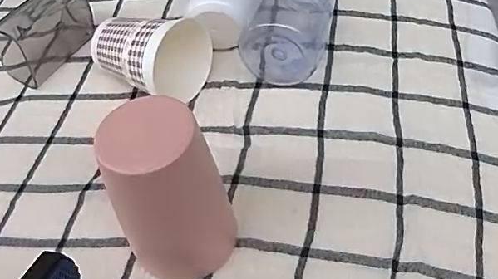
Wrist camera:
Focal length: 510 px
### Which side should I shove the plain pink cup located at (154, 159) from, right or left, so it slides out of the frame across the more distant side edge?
Left

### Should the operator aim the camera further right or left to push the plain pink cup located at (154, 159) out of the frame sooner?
Right

